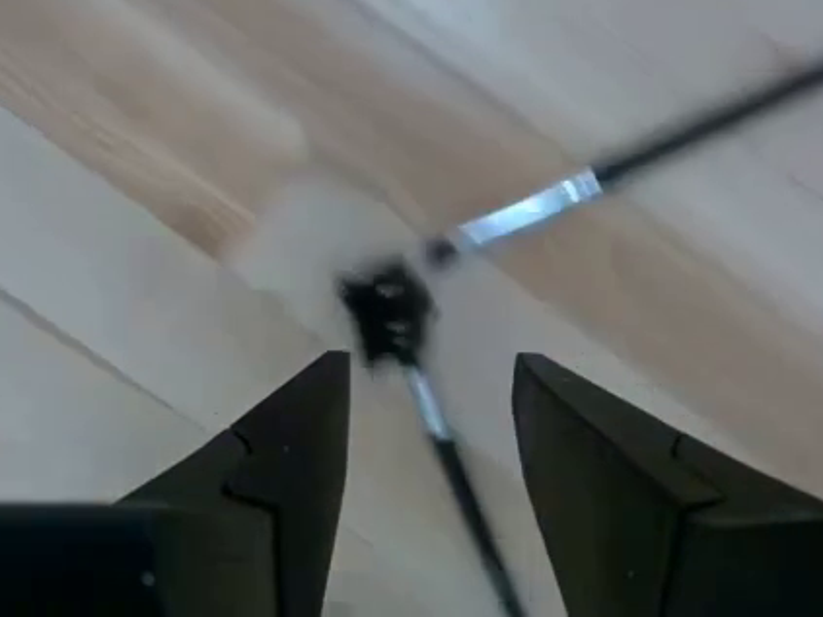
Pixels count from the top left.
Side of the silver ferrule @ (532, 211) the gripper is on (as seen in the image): left
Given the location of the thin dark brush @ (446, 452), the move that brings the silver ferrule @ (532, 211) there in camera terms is 0.022 m left, 0.068 m down and 0.012 m forward.
